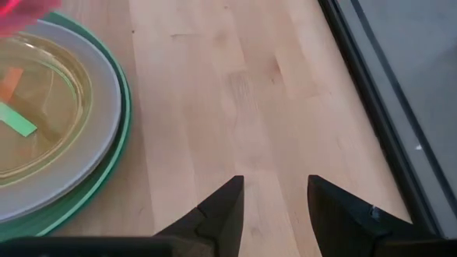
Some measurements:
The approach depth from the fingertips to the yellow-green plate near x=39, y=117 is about 124 millimeters.
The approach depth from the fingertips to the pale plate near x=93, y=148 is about 102 millimeters.
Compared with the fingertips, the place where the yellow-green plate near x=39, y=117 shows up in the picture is higher.
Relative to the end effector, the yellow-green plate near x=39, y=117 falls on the left.
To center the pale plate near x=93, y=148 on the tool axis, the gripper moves 145 millimeters left and 25 millimeters down.
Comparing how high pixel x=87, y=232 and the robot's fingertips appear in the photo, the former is lower.
